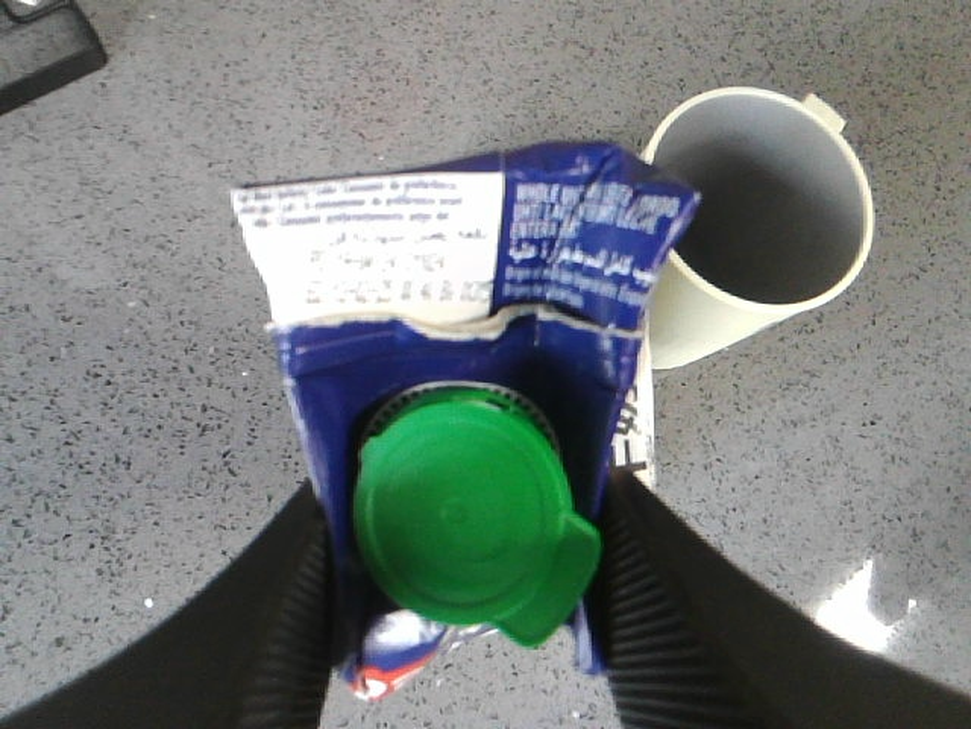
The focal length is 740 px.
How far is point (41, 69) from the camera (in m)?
0.315
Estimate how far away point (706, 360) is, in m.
0.339
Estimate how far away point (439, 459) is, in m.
0.095
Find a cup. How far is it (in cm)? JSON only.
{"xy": [747, 280], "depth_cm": 31.6}
